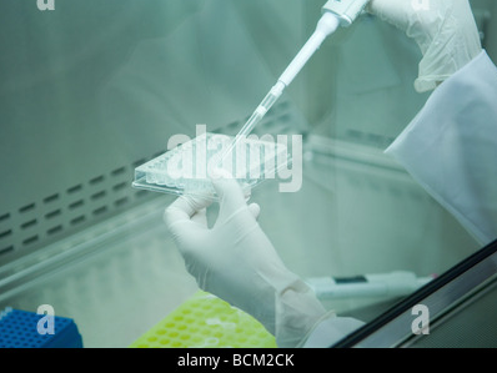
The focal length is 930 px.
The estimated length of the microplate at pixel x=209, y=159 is 141 mm.
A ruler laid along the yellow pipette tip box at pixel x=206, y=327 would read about 128 mm.
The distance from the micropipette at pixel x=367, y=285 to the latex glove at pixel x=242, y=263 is 178 mm.
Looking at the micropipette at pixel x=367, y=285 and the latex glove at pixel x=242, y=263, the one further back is the micropipette.
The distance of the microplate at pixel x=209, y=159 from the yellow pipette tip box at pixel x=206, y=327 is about 164 mm.
